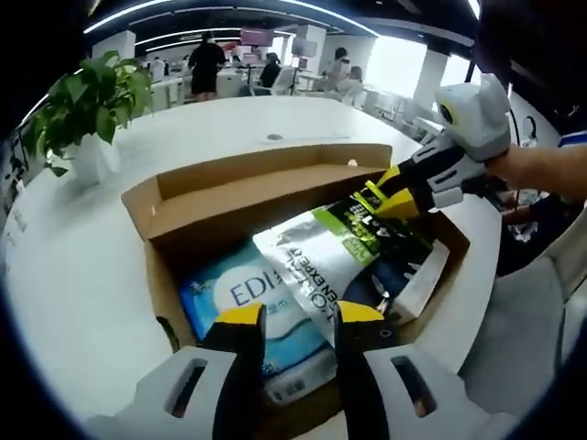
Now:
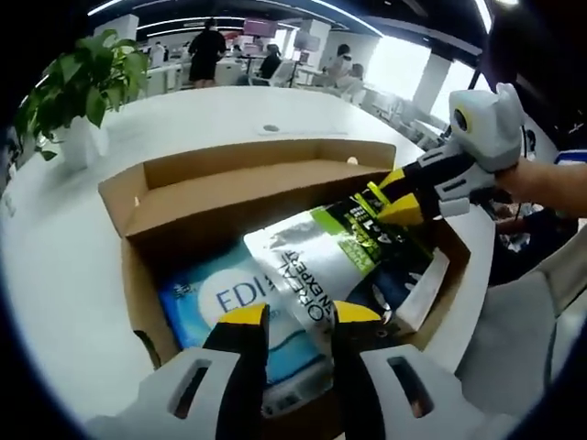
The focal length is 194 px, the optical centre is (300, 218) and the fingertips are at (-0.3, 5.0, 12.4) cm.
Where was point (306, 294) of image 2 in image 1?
[310, 284]
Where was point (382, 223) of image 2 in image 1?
[380, 218]
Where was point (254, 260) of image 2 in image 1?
[263, 257]
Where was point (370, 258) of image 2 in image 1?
[368, 251]
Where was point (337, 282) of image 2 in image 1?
[338, 273]
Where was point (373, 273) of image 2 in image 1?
[372, 264]
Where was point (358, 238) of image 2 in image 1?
[357, 233]
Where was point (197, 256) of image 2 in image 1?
[212, 255]
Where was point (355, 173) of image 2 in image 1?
[354, 174]
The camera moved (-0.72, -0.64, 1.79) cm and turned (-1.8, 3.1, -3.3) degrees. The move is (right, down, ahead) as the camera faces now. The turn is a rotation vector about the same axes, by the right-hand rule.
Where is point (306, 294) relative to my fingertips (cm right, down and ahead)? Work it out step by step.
Same point in image 1: (310, 284)
Lens distortion: small
Without the rotation = (310, 284) rotated by (1.8, -3.1, 3.3) degrees = (296, 277)
Disparity in y = 277 - 294 = -17 px
Pixels from centre = 277 - 218 = 59 px
Depth = (focal length * move down - pixels from centre * move ahead) / disparity = (194 * (-0.64) - 59 * 1.79) / (-17) = (-124.16 - 105.61) / (-17) = -229.77 / (-17) = 13.5 cm
Right of the camera ~ 0.4 cm
Down from the camera ~ 5.5 cm
Offset = (right, down, depth) - fingertips = (0.4, 5.5, 13.5) - (-0.3, 5.0, 12.4) = (0.7, 0.5, 1.1) cm
Is that point where the fingertips would close? maybe
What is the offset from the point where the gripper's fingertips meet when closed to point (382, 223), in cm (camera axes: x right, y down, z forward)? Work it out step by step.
Same point in image 1: (380, 218)
Lens distortion: small
Without the rotation = (380, 218) rotated by (1.8, -3.1, 3.3) degrees = (368, 216)
Disparity in x = 368 - 382 = -14 px
Pixels from centre = 368 - 300 = 68 px
Depth = (focal length * move right - pixels from centre * move ahead) / disparity = (194 * (-0.72) - 68 * 1.79) / (-14) = (-139.68 - 121.72) / (-14) = -261.4 / (-14) = 18.7 cm
Right of the camera ~ 8.4 cm
Down from the camera ~ 0.5 cm
Offset = (right, down, depth) - fingertips = (8.4, 0.5, 18.7) - (-0.3, 5.0, 12.4) = (8.7, -4.5, 6.3) cm
Is that point where the fingertips would close? no
